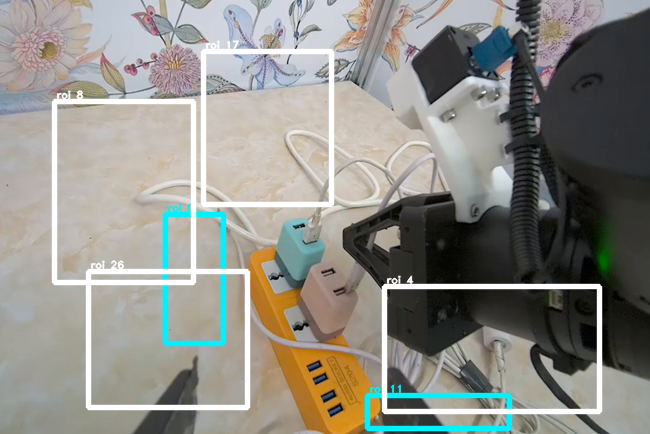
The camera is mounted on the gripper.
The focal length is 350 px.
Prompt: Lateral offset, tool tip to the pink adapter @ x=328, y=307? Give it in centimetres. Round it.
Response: 3 right

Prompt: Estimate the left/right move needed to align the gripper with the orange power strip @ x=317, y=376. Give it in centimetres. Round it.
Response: 2 right

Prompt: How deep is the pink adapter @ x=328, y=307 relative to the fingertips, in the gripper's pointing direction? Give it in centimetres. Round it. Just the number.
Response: 13

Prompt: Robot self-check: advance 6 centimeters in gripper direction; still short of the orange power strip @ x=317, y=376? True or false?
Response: True.

